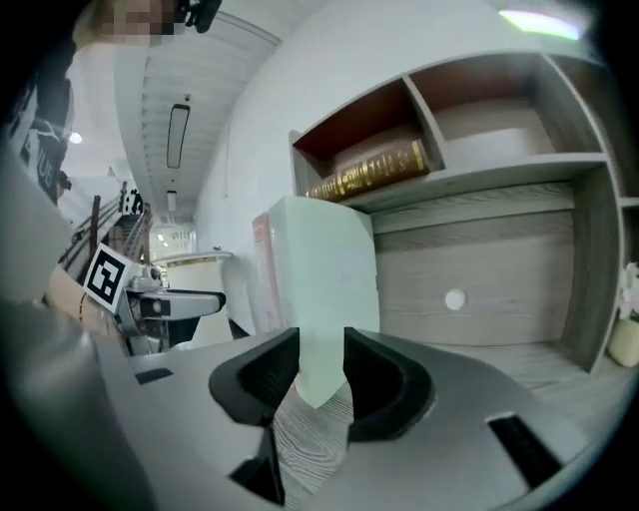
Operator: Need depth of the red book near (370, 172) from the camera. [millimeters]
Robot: Depth: 202 mm.
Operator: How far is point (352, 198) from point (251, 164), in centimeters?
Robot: Best guess: 89.8 cm.
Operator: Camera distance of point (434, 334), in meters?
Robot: Looks like 0.287 m.
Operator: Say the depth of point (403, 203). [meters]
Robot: 0.276 m.
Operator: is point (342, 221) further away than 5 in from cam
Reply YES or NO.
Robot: YES
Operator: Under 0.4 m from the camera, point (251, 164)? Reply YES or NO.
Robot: NO
